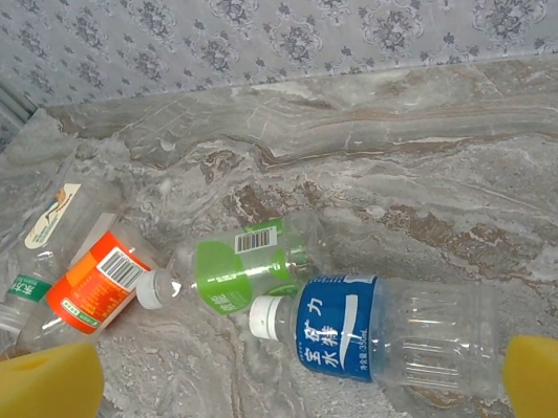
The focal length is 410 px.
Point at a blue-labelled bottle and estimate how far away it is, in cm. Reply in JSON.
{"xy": [367, 329], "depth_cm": 23.8}
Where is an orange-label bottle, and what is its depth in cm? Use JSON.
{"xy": [100, 282], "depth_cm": 34.1}
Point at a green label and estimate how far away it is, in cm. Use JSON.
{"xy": [27, 287], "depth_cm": 37.6}
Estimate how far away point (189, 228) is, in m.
0.42
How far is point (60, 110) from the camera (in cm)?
66.9
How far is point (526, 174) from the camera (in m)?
0.33
